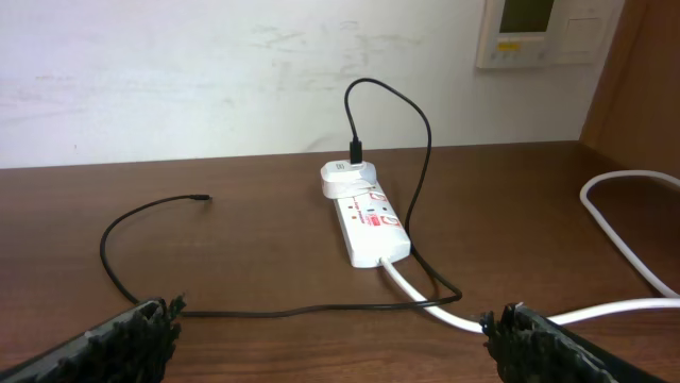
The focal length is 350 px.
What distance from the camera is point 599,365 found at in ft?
0.199

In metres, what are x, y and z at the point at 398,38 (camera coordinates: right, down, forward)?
(0.099, -0.242, 0.548)

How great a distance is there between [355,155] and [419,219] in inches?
4.52

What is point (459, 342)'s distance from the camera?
0.940 ft

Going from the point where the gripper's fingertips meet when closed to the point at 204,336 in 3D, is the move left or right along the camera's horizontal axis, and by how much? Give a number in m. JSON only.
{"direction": "left", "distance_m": 0.113}

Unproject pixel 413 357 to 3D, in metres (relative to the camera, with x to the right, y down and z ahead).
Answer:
(0.061, 0.133, 0.274)

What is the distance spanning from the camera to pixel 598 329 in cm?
29.5

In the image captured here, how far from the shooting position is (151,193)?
1.668 feet

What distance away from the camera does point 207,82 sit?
0.555 meters

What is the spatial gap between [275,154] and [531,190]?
41.9cm

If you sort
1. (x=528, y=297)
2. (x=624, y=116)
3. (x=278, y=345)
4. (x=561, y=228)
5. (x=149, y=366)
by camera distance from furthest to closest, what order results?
(x=624, y=116) > (x=561, y=228) > (x=528, y=297) > (x=278, y=345) > (x=149, y=366)

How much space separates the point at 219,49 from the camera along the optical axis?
0.533 m

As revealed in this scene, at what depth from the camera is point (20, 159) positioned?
1.918 feet

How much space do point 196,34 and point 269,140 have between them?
7.84 inches

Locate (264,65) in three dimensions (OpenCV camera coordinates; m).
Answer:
(-0.117, -0.201, 0.552)

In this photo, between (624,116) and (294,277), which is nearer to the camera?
(294,277)

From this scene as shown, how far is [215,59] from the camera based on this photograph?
21.24 inches

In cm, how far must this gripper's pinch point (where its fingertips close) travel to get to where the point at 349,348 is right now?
21.0

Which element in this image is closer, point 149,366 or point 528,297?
point 149,366

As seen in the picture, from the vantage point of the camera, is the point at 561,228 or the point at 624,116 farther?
the point at 624,116

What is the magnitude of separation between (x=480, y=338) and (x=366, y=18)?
1.524 feet

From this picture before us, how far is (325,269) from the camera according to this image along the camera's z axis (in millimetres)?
363

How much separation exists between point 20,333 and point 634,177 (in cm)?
79.0

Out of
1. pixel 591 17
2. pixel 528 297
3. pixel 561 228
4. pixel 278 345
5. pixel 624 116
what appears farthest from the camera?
pixel 624 116

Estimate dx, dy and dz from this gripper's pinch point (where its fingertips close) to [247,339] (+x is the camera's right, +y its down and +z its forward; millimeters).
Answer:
(-76, 91, 196)

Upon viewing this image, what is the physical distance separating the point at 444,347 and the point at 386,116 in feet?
1.376

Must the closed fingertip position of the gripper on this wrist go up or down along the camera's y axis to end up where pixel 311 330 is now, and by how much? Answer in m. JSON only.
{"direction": "down", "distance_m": 0.086}
